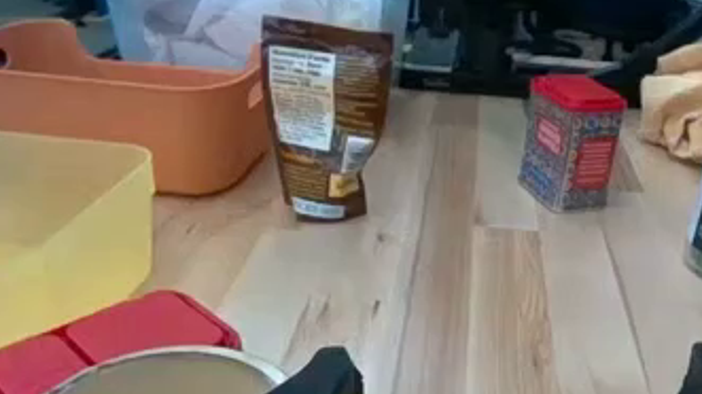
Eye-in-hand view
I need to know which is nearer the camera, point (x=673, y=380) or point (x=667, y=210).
point (x=673, y=380)
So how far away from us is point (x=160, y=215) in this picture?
46.8 cm
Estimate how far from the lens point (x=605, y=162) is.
46.8 cm
